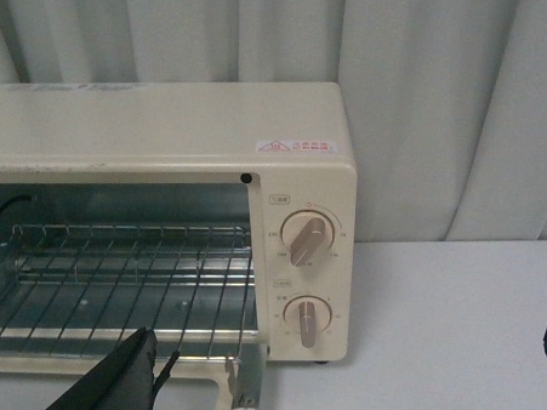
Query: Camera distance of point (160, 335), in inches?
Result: It's 14.9 inches away.
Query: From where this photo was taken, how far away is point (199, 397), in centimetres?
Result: Roughly 39.3 centimetres.
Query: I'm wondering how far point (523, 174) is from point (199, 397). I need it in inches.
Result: 15.9 inches
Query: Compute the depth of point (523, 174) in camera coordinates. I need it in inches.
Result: I'd estimate 20.3 inches.
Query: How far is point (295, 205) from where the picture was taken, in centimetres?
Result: 32.3 centimetres.
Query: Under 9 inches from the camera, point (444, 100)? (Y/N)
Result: N
